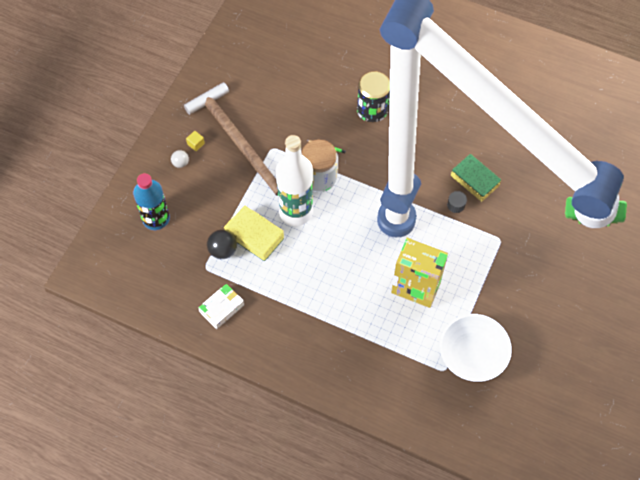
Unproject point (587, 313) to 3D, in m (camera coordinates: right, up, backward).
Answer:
(0.579, -0.159, -2.243)

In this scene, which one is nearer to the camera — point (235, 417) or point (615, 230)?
point (615, 230)

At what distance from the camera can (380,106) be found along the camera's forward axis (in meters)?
2.398

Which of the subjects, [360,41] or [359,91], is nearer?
[359,91]

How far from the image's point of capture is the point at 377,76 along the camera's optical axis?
2384 mm

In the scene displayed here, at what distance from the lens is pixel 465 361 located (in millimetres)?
2190

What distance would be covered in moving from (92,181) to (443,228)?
4.689ft

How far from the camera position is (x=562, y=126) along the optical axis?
245.3cm

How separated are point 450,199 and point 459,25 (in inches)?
20.18

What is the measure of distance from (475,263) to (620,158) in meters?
0.447

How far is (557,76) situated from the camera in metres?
2.516

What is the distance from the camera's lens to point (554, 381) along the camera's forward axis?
217.5 centimetres

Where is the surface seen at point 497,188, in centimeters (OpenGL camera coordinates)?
(40.8, 11.8, -237.9)

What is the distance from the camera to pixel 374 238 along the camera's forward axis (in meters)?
2.323

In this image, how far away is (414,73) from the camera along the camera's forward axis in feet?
5.949

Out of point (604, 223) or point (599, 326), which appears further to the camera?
point (599, 326)

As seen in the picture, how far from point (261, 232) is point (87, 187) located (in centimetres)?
121.5
